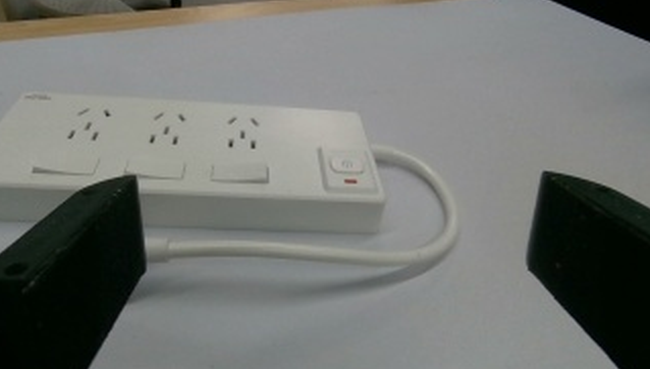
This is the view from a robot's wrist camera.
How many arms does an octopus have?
eight
Tell me how far into the scene the point at (192,147) sits, measured from the camera. Measure in inches.
9.4 inches
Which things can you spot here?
power strip, white cord, table, dark gripper jaws
Estimate how far from the lens the strip located at (170,162) is. Measure in inches.
8.9 inches
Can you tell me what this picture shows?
A white power strip with a curving cord lies on a pale table, seen between two dark gripper jaws.
Taking depth into account, what's the distance between the point at (135,78) and the strip located at (170,162) in inches?
5.6 inches
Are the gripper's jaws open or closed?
open
